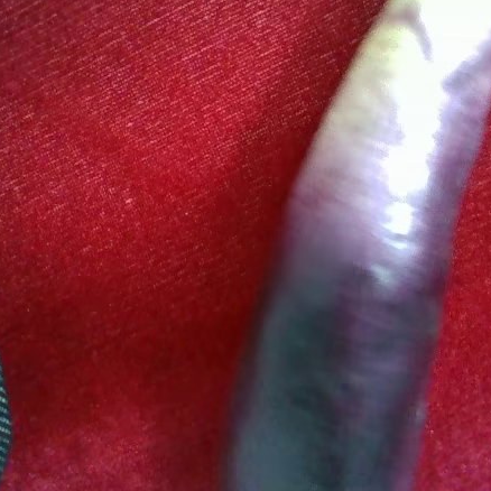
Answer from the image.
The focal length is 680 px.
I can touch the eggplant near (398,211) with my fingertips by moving 27 millimeters to the right, 14 millimeters up and 44 millimeters forward.
